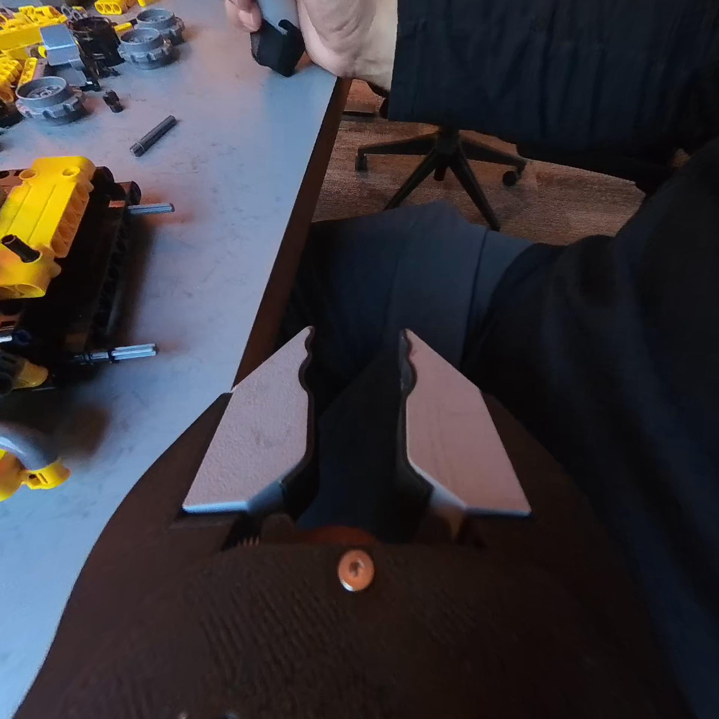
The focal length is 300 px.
- Estimate the real-world distance between the spot at pixel (x=293, y=155) and the spot at pixel (x=196, y=257). I need it in m. Just the number.
= 0.095
- From the camera, how far is the spot at pixel (x=293, y=155)? I need it in m. Just the number.
= 0.189
- Can you tell me whether the spot at pixel (x=196, y=5) or the spot at pixel (x=679, y=298) is closer to the camera?
= spot at pixel (x=679, y=298)
- Tell me how far into the scene the spot at pixel (x=196, y=257) sits, measured from the camera. I need it in m. Just the number.
= 0.151
- Report the depth value at the spot at pixel (x=331, y=382). I need it in m. Just the number.
= 0.277
